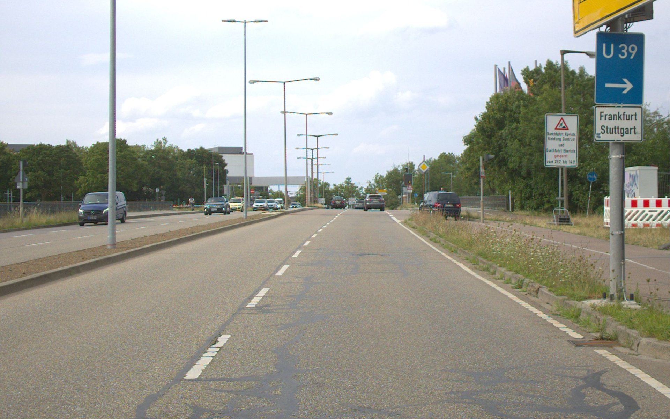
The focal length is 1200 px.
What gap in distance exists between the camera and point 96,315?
1404 centimetres

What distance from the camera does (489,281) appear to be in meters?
20.0

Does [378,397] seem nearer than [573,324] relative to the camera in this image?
Yes

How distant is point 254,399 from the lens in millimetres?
8579

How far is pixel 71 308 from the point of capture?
49.0 feet

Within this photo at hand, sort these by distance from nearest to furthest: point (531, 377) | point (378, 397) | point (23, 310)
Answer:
1. point (378, 397)
2. point (531, 377)
3. point (23, 310)

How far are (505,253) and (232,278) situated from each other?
17.7ft

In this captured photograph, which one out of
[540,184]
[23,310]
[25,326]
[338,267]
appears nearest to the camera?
[25,326]

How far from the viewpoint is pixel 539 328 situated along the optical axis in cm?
1322

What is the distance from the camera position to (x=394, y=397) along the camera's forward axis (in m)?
8.75

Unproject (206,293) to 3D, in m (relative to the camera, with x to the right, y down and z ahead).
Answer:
(-1.82, 1.26, 17.15)

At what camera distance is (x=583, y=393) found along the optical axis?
8919 millimetres

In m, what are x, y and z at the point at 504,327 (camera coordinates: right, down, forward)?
(1.89, 1.33, 13.16)

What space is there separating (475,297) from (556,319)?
9.27 feet

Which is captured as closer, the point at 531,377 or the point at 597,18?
the point at 531,377

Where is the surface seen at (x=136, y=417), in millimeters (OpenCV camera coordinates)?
(-1288, 1384, 7855)

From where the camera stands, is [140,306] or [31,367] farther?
[140,306]

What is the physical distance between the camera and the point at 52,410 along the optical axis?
8.11 meters

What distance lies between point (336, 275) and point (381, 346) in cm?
965

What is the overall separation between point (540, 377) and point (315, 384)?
6.01ft

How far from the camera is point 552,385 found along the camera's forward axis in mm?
9370

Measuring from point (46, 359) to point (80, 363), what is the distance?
44 cm

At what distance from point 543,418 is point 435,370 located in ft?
6.45
